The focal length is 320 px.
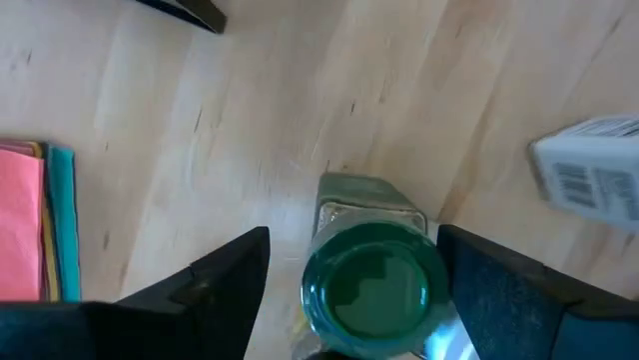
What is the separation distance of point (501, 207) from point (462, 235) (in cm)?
12.8

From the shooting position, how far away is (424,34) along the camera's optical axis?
182 millimetres

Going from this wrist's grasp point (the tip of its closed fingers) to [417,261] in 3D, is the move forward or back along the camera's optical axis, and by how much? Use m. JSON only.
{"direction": "back", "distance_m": 0.017}

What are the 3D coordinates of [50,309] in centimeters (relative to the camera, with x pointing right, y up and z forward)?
(-3.0, -1.4, 3.5)

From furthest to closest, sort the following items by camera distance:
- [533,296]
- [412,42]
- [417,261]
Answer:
[412,42], [417,261], [533,296]

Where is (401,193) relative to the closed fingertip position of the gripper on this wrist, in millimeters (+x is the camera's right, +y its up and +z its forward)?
(38, 13, 85)

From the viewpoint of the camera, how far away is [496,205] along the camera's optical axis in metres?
0.200

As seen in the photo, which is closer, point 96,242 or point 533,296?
point 533,296

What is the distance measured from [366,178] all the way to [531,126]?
0.103m

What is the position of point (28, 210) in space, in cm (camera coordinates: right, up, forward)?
(-16.9, -1.6, 18.5)

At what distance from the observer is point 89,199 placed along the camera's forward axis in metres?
0.201

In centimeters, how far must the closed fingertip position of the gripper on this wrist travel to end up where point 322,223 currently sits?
1.3

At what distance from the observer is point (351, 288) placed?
9.3 centimetres

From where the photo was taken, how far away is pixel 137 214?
202 millimetres

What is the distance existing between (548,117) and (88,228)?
0.955 feet

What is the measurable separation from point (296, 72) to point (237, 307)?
14.4cm

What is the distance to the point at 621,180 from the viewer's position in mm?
140

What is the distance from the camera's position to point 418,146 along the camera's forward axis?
193 millimetres

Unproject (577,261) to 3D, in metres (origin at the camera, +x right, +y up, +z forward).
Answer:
(0.165, -0.050, 0.206)

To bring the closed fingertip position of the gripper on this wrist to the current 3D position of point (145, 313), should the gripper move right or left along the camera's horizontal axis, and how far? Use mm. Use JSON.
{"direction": "left", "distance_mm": 35}

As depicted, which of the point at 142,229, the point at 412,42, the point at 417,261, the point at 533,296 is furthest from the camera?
the point at 142,229

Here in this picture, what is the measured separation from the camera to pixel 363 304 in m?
0.094

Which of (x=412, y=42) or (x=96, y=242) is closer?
(x=412, y=42)

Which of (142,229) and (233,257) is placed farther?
(142,229)

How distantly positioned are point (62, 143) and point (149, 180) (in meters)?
0.056

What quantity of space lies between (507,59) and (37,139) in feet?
0.927

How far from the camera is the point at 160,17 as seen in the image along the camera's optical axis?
0.594 feet
